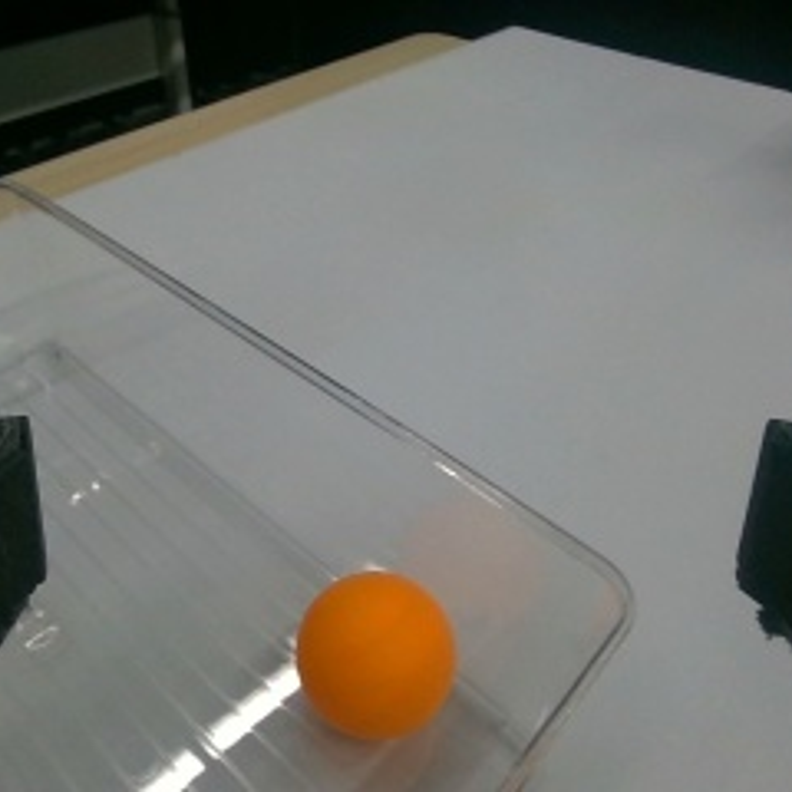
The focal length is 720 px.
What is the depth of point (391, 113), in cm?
54.5
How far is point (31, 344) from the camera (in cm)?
32.3
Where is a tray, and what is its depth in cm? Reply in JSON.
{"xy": [235, 486], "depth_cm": 26.3}
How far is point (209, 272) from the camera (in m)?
0.376
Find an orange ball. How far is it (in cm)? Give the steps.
Location: (377, 655)
Edges: (376, 572), (376, 737)
Span in pixels = 737 - 572 = 165 px
Actual span ≈ 3.8 cm
Distance = focal length · actual span / span in pixels = 720 · 3.8 / 165 = 16.6 cm
